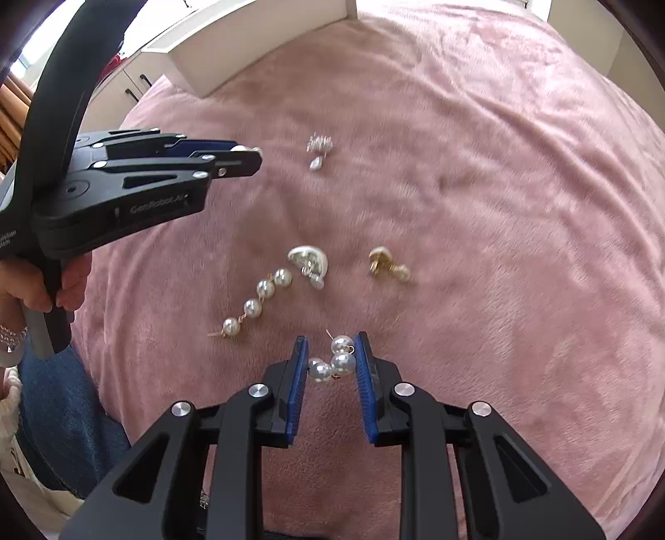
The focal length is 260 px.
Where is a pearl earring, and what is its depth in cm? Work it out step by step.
Position in the image: (310, 259)
Endpoints: (297, 246), (324, 276)
Size in pixels = sqrt((324 - 297)**2 + (276 - 246)**2) = 40 px
Actual size ~ 2.6 cm
Distance = focal length * actual size / size in pixels = 260 * 2.6 / 40 = 16.9 cm
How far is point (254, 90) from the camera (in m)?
0.215
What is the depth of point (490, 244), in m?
0.134
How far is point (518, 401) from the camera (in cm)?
10.3
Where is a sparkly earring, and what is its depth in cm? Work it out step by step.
Position in the image: (382, 259)
Endpoints: (369, 260), (406, 266)
Size in pixels = sqrt((406 - 369)**2 + (266 - 260)**2) = 37 px
Actual size ~ 2.3 cm
Distance = focal length * actual size / size in pixels = 260 * 2.3 / 37 = 16.2 cm
